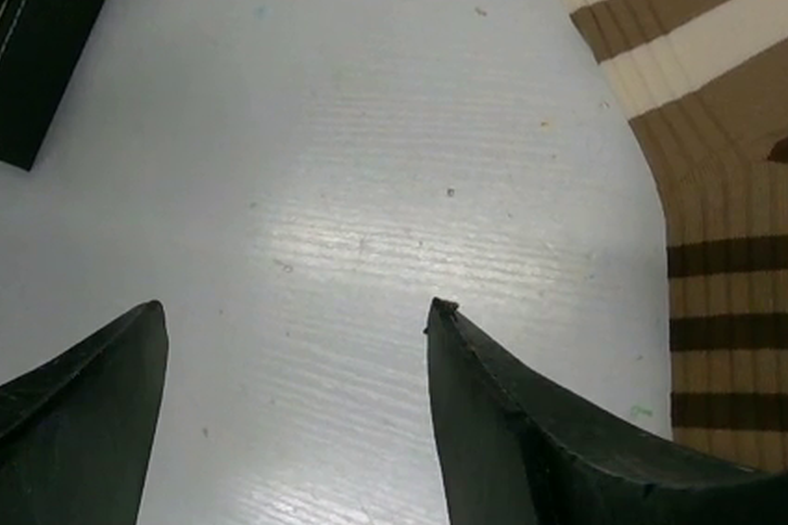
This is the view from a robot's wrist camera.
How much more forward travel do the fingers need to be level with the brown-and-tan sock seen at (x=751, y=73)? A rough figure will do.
In the pointing direction, the distance still to close between the jaws and the brown-and-tan sock seen at (x=751, y=73) is 5 inches.
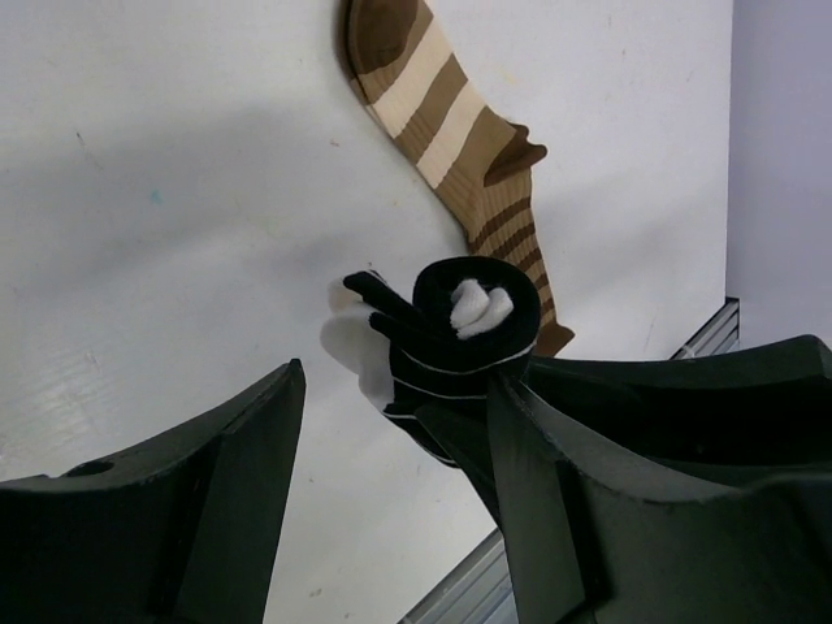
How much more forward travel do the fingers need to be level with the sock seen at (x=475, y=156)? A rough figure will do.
In the pointing direction, the distance still to close between the jaws and the sock seen at (x=475, y=156) is 9 inches.
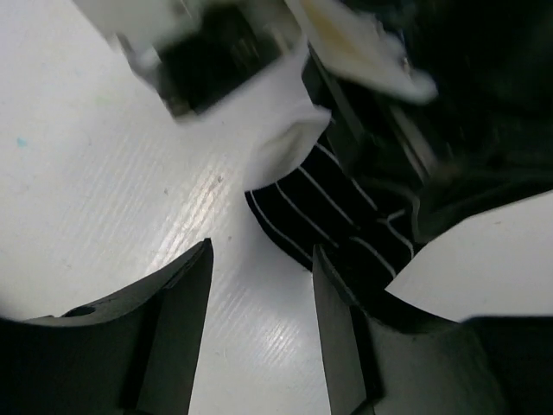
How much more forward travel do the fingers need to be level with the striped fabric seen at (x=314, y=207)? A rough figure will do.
In the pointing direction, the distance still to close between the jaws and the striped fabric seen at (x=314, y=207) is 2 inches.
